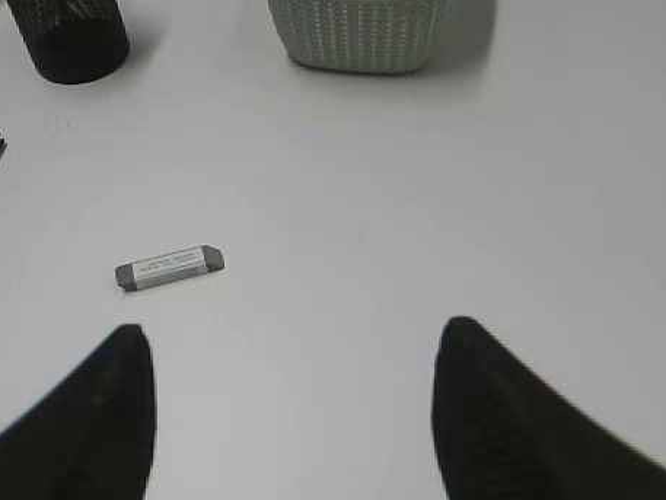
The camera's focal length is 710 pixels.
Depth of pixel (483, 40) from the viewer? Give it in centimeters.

56.6 cm

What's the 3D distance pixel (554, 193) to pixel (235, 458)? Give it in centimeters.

26.0 cm

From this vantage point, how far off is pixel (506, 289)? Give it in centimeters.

42.3 cm

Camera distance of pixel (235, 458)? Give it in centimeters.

36.6 cm

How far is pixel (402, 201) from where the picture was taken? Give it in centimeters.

46.8 cm

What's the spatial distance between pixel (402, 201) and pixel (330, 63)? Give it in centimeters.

14.3 cm

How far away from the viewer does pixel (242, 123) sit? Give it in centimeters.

52.2 cm

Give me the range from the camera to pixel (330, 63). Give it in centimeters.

54.4 cm

